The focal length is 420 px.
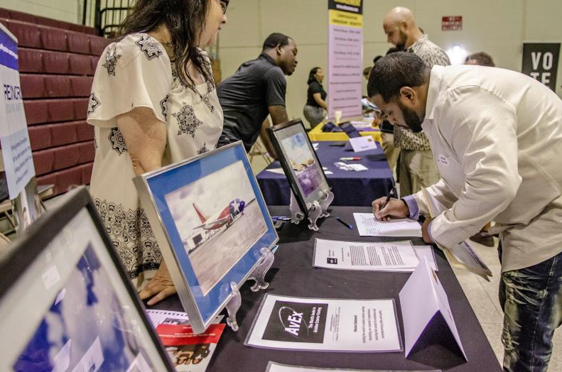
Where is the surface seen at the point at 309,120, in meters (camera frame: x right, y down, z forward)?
(0.49, -1.13, 7.19)

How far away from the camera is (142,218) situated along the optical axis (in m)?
1.04

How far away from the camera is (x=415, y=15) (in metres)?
8.50

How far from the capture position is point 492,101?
104 cm

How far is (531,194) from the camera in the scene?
3.66ft

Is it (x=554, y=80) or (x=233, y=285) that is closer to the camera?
(x=233, y=285)

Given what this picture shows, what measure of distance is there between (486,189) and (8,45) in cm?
136

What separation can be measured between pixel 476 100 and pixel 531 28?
915 centimetres

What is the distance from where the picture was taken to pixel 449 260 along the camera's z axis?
109 centimetres

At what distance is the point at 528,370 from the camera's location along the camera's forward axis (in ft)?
3.94

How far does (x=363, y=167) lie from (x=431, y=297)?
5.29 ft

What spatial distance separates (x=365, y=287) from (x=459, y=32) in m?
8.94

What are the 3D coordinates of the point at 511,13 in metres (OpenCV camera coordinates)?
(4.64, -3.49, 8.28)

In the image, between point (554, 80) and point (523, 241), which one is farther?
point (554, 80)

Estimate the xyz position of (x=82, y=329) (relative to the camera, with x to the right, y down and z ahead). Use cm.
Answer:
(-19, 13, 41)

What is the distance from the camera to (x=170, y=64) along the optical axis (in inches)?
40.7

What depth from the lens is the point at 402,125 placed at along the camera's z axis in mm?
1318

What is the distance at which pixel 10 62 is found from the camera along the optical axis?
1219 millimetres

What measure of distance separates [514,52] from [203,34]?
30.1 ft

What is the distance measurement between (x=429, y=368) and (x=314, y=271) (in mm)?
422

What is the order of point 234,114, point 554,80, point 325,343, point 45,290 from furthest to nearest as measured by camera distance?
point 554,80 > point 234,114 > point 325,343 > point 45,290

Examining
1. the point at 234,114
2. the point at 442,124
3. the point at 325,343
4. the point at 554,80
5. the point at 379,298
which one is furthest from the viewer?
the point at 554,80

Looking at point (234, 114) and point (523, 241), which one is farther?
point (234, 114)
